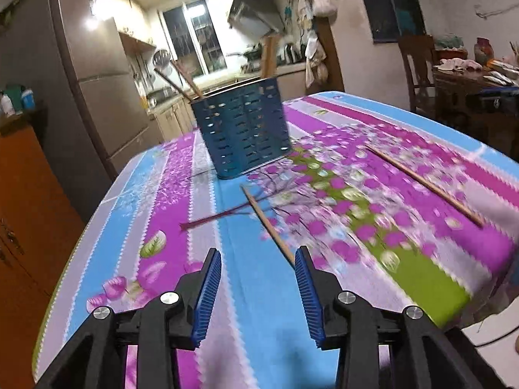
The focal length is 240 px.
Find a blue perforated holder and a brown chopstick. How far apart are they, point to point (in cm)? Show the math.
Blue perforated holder: pixel (241, 120), depth ≈ 35.4 cm
Brown chopstick: pixel (386, 157), depth ≈ 31.2 cm
Difference in the image plane ≈ 22.5 cm
Depth difference = 35.4 - 31.2 = 4.2 cm
Straight-line distance = sqrt(difference in the image plane^2 + depth difference^2) = sqrt(22.5^2 + 4.2^2) = 22.9 cm
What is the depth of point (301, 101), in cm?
74.0
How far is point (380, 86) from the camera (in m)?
1.526
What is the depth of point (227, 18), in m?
2.613
